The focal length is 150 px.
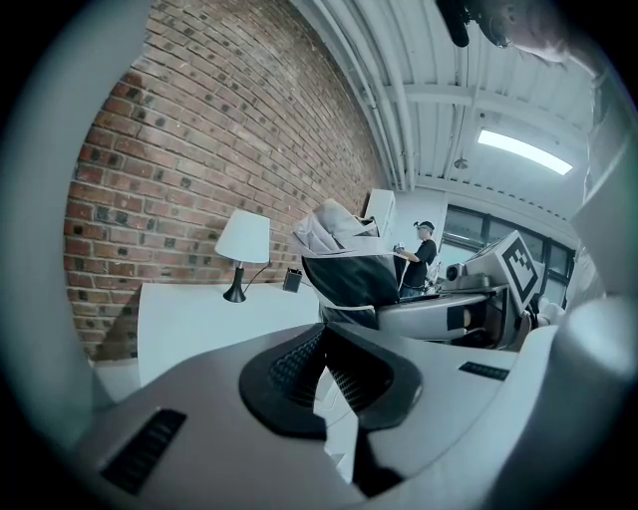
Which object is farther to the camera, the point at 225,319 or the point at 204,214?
the point at 204,214

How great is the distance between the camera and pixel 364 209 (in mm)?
1869

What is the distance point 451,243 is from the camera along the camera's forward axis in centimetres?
237.5

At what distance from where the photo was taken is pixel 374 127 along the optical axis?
4.633 ft

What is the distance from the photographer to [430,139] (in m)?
1.540

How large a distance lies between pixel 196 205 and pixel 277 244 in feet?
1.603

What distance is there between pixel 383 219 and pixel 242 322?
66.46 inches

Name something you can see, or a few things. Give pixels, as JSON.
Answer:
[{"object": "umbrella", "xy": [344, 264]}]

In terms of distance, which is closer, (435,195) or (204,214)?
(204,214)

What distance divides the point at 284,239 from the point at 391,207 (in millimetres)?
1480

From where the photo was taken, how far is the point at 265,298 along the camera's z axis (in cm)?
68.5

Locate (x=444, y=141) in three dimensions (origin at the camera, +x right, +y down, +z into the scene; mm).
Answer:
(1713, -1535, 1441)

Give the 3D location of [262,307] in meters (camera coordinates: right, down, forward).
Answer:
(-0.242, 0.231, 0.596)

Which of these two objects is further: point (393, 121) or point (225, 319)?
point (393, 121)

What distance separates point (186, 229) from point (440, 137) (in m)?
2.769

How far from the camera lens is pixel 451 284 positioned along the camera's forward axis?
0.480 ft

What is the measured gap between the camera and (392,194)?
164.6 centimetres

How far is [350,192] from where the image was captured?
1446mm
